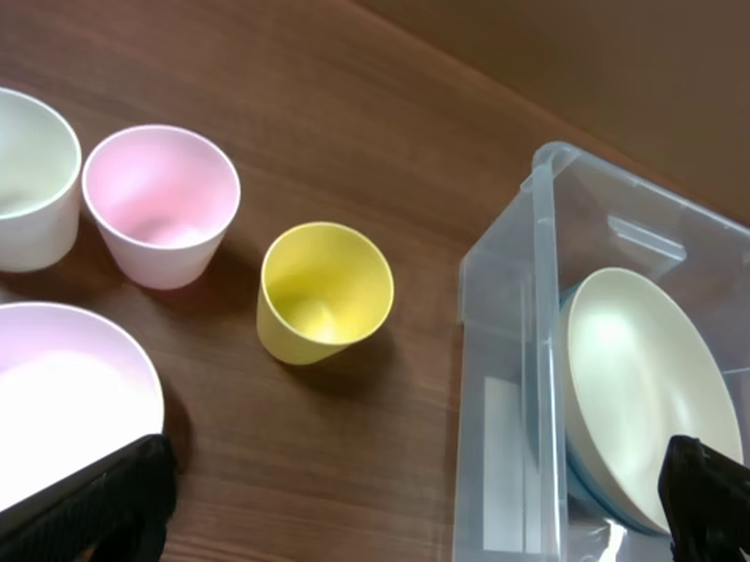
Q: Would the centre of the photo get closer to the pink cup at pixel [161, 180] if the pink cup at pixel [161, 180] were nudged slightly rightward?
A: yes
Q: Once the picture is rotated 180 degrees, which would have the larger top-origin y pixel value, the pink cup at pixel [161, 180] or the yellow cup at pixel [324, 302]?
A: the pink cup
